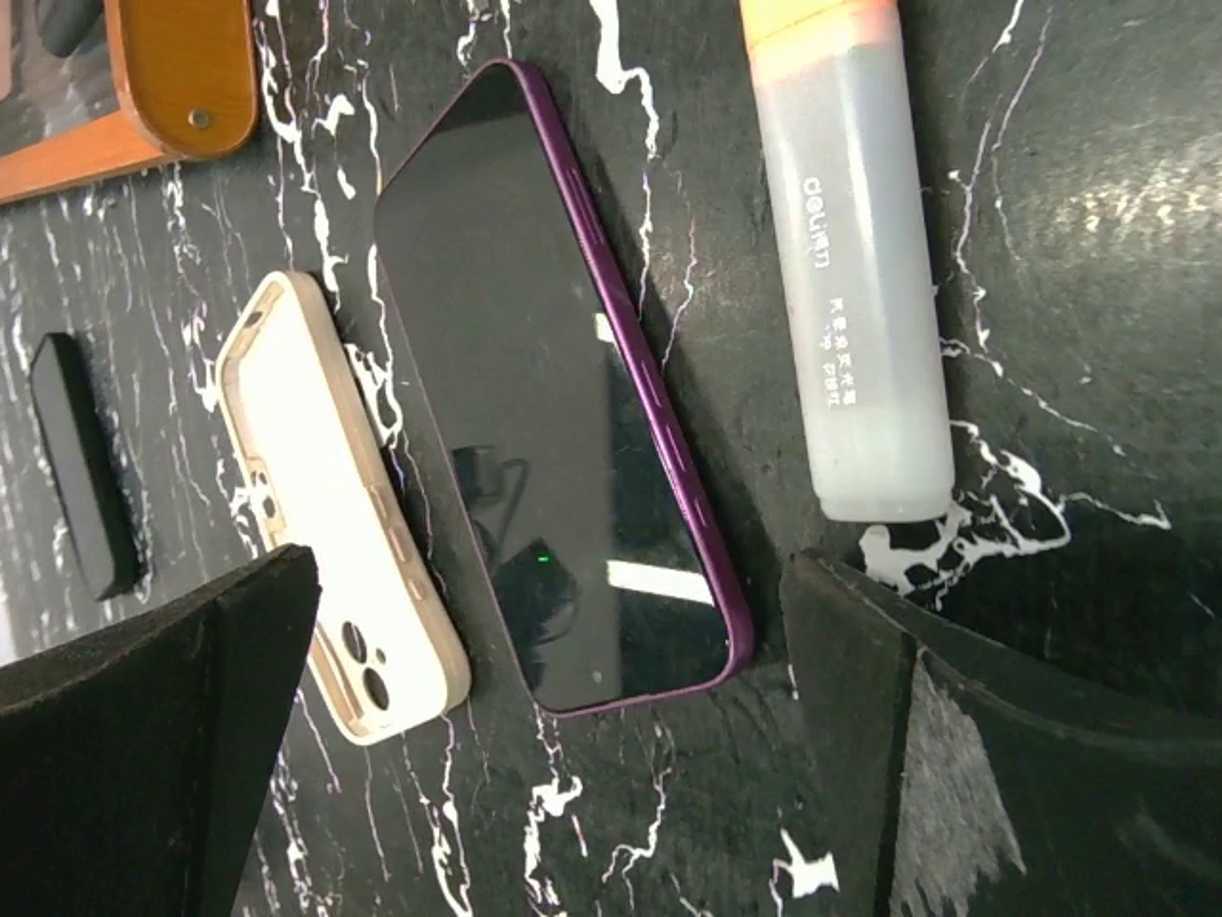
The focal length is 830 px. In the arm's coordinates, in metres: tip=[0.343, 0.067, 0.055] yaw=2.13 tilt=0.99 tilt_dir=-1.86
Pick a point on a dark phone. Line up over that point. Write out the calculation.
Dark phone: at (62, 392)
Going straight down, the gripper lands at: (662, 529)
Gap right in the image ≈ -0.427 m
Gap up in the image ≈ -0.003 m
Image right, in the arm's axes = (cos(yaw), sin(yaw)) = (cos(2.13), sin(2.13)) = (-0.531, 0.848)
Image up, in the arm's axes = (-sin(yaw), cos(yaw)) = (-0.848, -0.531)
Move = gap right · image right + gap up · image up = -0.427 · (-0.531, 0.848) + (-0.003) · (-0.848, -0.531) = (0.229, -0.361) m
Goal = tip + move = (0.343, 0.067) + (0.229, -0.361) = (0.572, -0.294) m
Length of the move = √(0.229² + (-0.361)²) = 0.428 m
Already lined up (within 0.02 m)? 0.428 ≥ 0.02, so no
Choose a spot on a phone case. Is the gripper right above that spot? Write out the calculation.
Phone case: at (388, 660)
Going straight down, the gripper lands at: (662, 529)
Gap right in the image ≈ -0.118 m
Gap up in the image ≈ -0.069 m
Image right, in the arm's axes = (cos(yaw), sin(yaw)) = (cos(2.13), sin(2.13)) = (-0.531, 0.848)
Image up, in the arm's axes = (-sin(yaw), cos(yaw)) = (-0.848, -0.531)
Move = gap right · image right + gap up · image up = -0.118 · (-0.531, 0.848) + (-0.069) · (-0.848, -0.531) = (0.121, -0.063) m
Goal = tip + move = (0.343, 0.067) + (0.121, -0.063) = (0.464, 0.004) m
Length of the move = √(0.121² + (-0.063)²) = 0.136 m
Lined up (within 0.02 m)? 0.136 ≥ 0.02, so no
